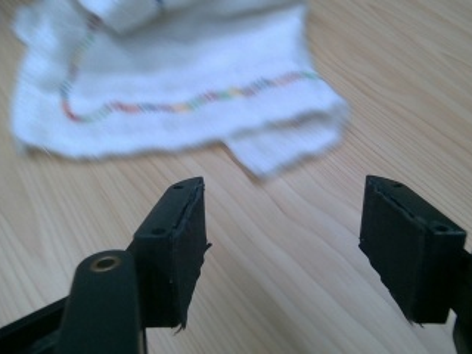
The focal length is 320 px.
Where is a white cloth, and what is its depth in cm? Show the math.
Position in the image: (171, 75)
Edges: (15, 88), (331, 88)
Size in the image = 331 - 15 = 316 px
Actual size ≈ 20.3 cm
Distance = focal length · actual size / size in the image = 320 · 20.3 / 316 = 20.6 cm
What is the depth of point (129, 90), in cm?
20.3
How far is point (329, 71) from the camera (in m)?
0.226
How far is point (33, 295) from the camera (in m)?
0.142
